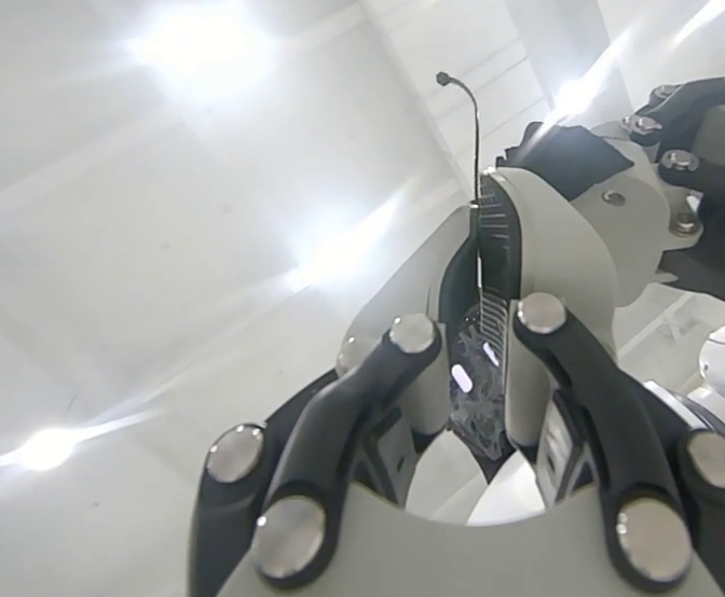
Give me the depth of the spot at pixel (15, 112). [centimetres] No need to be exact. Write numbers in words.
Two hundred eighteen centimetres
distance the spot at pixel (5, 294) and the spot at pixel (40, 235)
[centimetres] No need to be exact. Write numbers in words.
Thirty centimetres
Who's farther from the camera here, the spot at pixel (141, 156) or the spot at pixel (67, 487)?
The spot at pixel (67, 487)
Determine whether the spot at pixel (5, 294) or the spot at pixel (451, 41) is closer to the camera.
The spot at pixel (451, 41)
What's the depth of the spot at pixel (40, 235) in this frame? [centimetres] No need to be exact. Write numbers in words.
Two hundred forty-one centimetres
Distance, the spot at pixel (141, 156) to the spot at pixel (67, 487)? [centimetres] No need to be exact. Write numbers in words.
One hundred sixty-eight centimetres
